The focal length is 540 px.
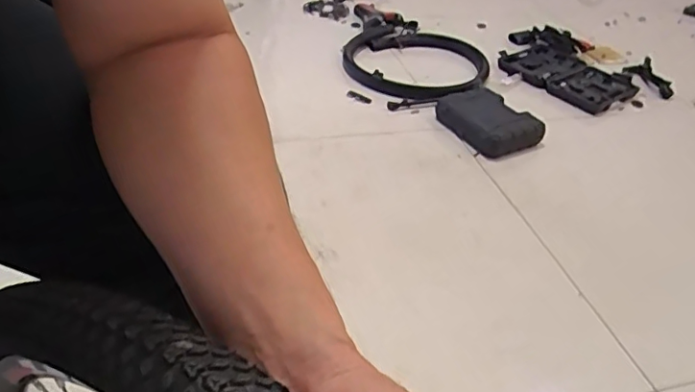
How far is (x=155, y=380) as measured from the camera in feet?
0.725

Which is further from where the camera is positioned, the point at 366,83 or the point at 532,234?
the point at 366,83

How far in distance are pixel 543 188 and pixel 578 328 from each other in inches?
18.99

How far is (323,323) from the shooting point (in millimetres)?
267

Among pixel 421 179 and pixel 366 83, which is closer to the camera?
pixel 421 179

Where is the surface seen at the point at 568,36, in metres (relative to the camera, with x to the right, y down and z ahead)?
(0.795, -0.571, 1.958)

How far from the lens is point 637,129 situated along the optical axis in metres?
1.575

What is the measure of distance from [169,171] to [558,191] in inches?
48.55

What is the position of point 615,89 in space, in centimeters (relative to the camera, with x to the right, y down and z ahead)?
(82.5, -32.6, 167.5)

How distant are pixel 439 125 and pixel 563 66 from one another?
581 millimetres

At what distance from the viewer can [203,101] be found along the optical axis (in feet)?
1.026

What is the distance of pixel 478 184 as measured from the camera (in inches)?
49.73

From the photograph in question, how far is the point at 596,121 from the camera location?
1.564 m

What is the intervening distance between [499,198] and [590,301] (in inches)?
11.68

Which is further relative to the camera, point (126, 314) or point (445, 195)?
point (445, 195)

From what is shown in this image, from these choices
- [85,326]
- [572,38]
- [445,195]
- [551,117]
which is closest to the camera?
[85,326]

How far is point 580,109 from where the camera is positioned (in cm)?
159.3

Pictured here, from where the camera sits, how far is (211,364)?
0.757 ft

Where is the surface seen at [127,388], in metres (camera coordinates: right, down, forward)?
(-0.090, 0.079, 0.222)

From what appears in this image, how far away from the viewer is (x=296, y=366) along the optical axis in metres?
0.256

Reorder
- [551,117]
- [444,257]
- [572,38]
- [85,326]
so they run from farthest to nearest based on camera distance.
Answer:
[572,38], [551,117], [444,257], [85,326]

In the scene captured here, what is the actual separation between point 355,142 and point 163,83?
1132mm

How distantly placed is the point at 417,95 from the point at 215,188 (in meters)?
1.325
